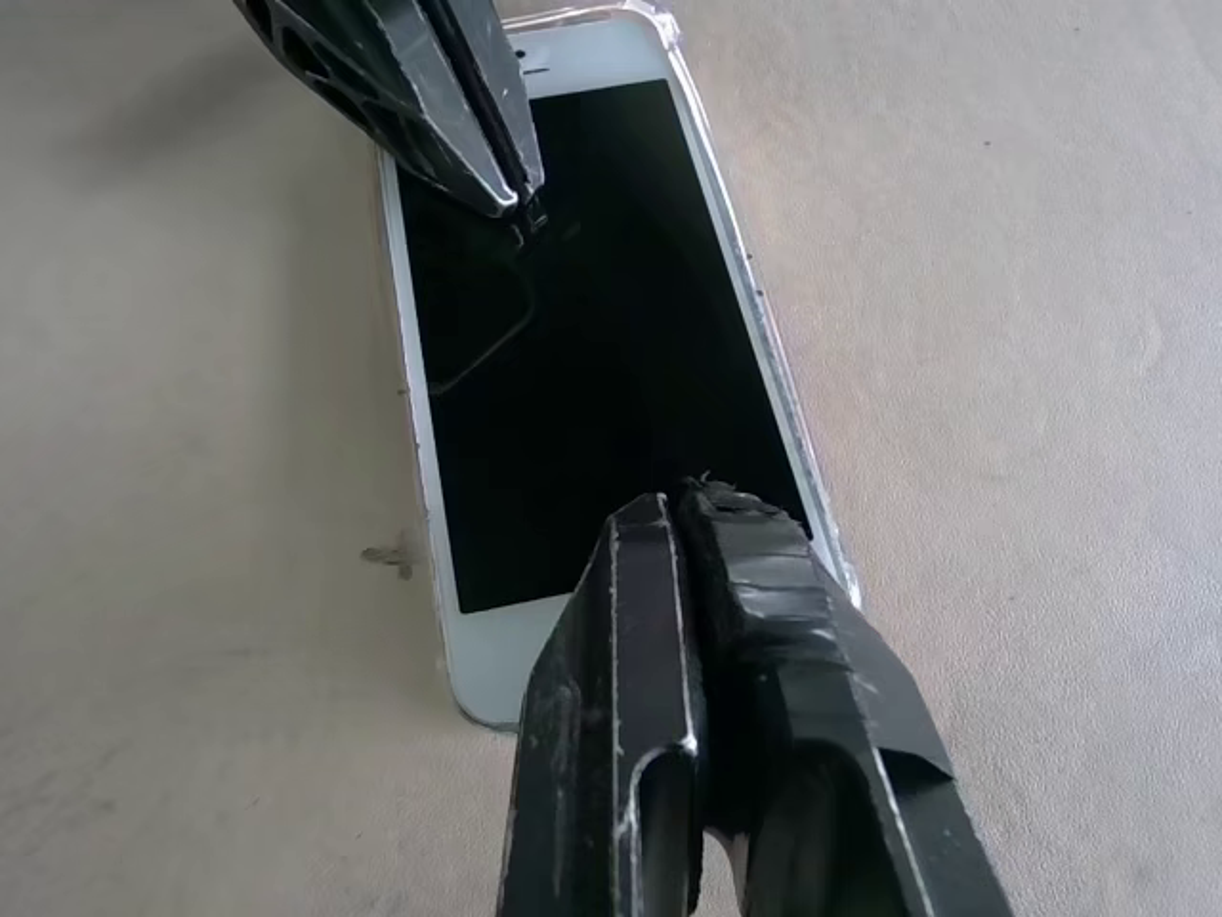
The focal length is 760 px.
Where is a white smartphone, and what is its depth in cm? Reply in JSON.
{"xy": [527, 459], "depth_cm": 11.1}
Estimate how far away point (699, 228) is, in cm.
12.4
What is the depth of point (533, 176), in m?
0.118
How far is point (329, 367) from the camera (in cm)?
13.4
